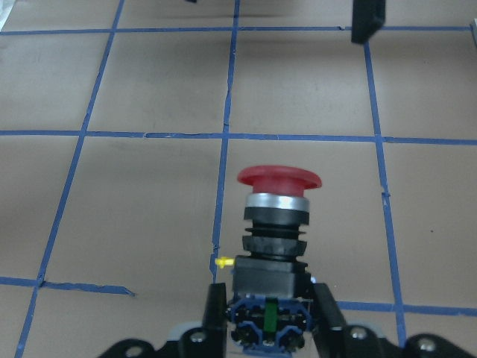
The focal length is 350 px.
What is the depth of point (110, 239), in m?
0.497
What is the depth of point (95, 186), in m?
0.535
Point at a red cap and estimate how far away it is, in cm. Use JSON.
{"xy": [273, 179], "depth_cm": 14.3}
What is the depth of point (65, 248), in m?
0.495
